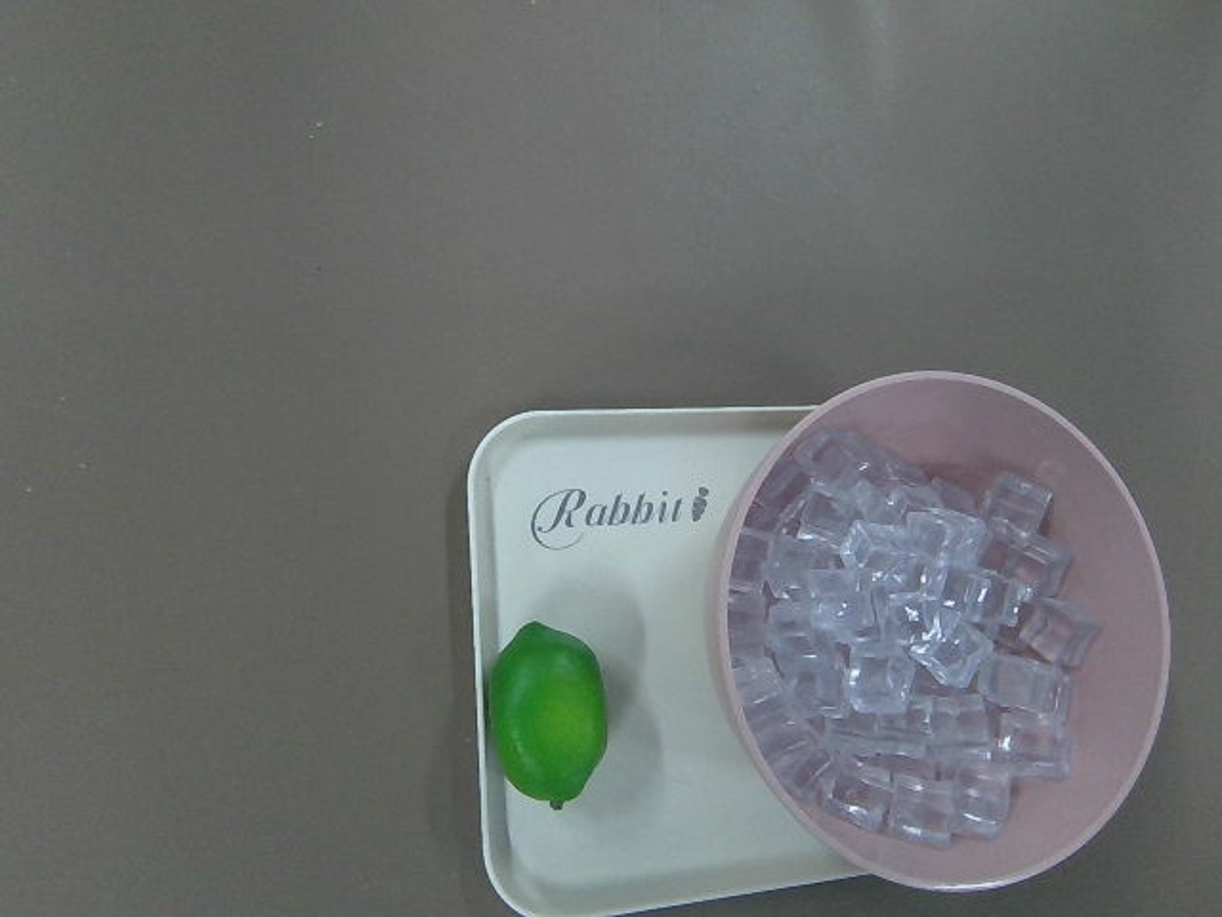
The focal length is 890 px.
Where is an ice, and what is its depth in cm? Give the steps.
Location: (1058, 629)
Edges: (1044, 656), (1074, 603)
Apparent size = √((1074 - 1044)² + (656 - 603)²) = 61 px
Physical size ≈ 2.8 cm
Distance = focal length × physical size / apparent size = 890 × 2.8 / 61 = 40.9 cm
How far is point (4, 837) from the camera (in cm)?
34.1
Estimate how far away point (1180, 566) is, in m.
0.494
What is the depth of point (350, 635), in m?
0.382
